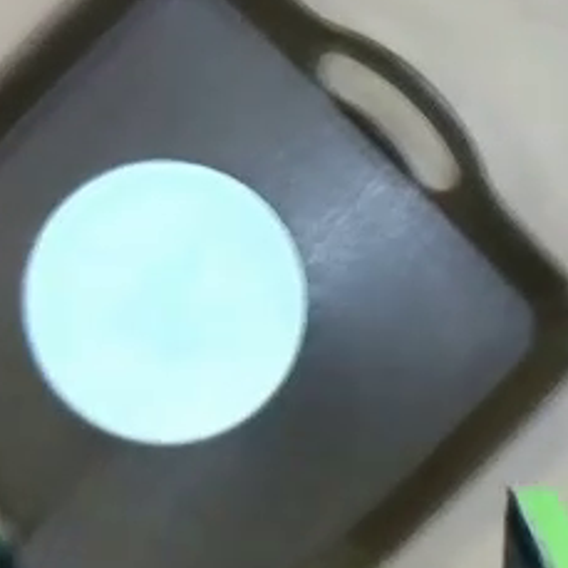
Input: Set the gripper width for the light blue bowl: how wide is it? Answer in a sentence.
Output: The width of the light blue bowl is 11.7 centimetres.
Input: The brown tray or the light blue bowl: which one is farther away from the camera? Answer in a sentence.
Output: Of the brown tray and the light blue bowl, the camera is farther from the brown tray.
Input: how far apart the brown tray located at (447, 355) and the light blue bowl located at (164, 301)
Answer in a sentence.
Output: The straight-line distance between the brown tray and the light blue bowl is 14.0 centimetres.
